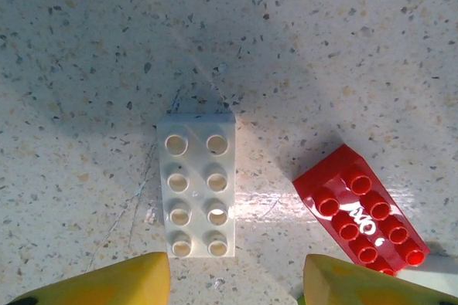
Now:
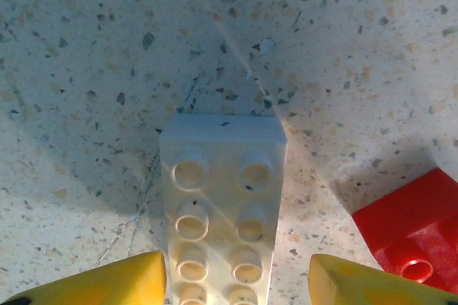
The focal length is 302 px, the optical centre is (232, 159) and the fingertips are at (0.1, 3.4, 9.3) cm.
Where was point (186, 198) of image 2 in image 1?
[174, 163]
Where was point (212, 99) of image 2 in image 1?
[189, 103]
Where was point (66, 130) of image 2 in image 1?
[90, 129]
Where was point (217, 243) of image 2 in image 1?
[196, 196]
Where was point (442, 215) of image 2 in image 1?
[342, 168]
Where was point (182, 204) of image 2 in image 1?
[172, 168]
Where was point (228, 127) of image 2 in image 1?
[200, 118]
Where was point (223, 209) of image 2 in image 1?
[198, 171]
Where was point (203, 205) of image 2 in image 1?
[185, 168]
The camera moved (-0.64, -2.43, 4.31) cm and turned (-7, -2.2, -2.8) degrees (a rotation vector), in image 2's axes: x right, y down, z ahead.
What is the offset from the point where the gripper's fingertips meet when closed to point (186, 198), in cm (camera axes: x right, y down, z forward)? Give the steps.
Same point in image 1: (174, 163)
Lens distortion: small
Without the rotation = (174, 163) rotated by (7, 2.2, 2.8) degrees = (186, 124)
Shift in y = 124 - 198 = -74 px
Pixels from centre = 124 - 159 = -35 px
Depth = (focal length × move down - pixels from centre × move ahead) / shift = (302 × (-2.43) - (-35) × 4.31) / (-74) = (-733.86 - (-150.85)) / (-74) = -583.01 / (-74) = 7.9 cm
Right of the camera = (x - centre x) × depth / focal length = (186 - 232) × 7.9 / 302 = -1.2 cm
Down from the camera = (y - centre y) × depth / focal length = (198 - 159) × 7.9 / 302 = 1.0 cm
From the fingertips = (right, down, depth) - fingertips = (-1.2, 1.0, 7.9) - (0.1, 3.4, 9.3) = (-1.3, -2.4, -1.4) cm
Between the fingers? no
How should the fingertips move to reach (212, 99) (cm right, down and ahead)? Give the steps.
Same point in image 1: (189, 103)
Lens distortion: small
Without the rotation = (189, 103) rotated by (7, 2.2, 2.8) degrees = (203, 62)
Shift in y = 62 - 99 = -37 px
Pixels from centre = 62 - 159 = -97 px
Depth = (focal length × move down - pixels from centre × move ahead) / shift = (302 × (-2.43) - (-97) × 4.31) / (-37) = (-733.86 - (-418.07)) / (-37) = -315.79 / (-37) = 8.5 cm
Right of the camera = (x - centre x) × depth / focal length = (212 - 232) × 8.5 / 302 = -0.6 cm
Down from the camera = (y - centre y) × depth / focal length = (99 - 159) × 8.5 / 302 = -1.7 cm
From the fingertips = (right, down, depth) - fingertips = (-0.6, -1.7, 8.5) - (0.1, 3.4, 9.3) = (-0.7, -5.1, -0.8) cm
Between the fingers? no
